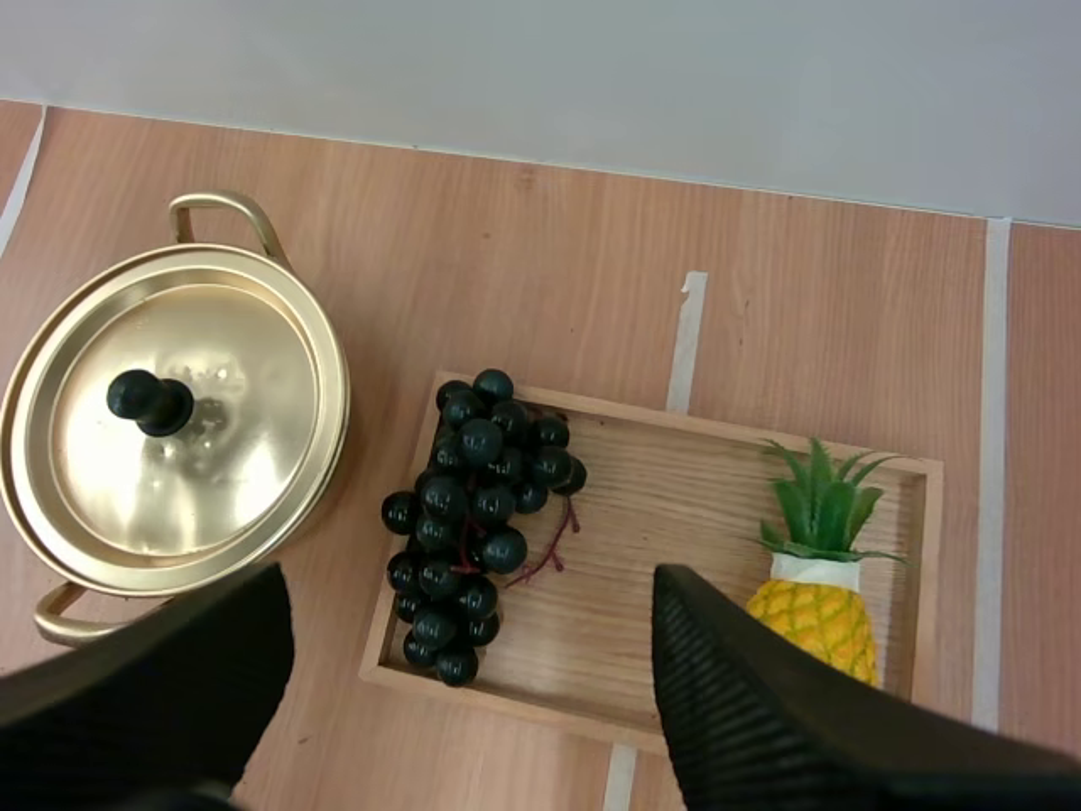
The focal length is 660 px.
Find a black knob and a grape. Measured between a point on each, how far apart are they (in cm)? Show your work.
Black knob: at (159, 406), depth ≈ 28.7 cm
Grape: at (399, 506), depth ≈ 31.3 cm
Difference in the image plane ≈ 11.1 cm
Depth difference = 31.3 - 28.7 = 2.6 cm
Straight-line distance = √(difference in the image plane² + depth difference²) = √(11.1² + 2.6²) = 11.4 cm
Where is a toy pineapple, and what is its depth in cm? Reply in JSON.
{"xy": [808, 600], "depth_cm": 27.6}
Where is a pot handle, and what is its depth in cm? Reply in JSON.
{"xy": [233, 201], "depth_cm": 31.5}
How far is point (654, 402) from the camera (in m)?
0.367
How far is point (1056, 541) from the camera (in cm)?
33.0
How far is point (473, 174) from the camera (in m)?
0.414
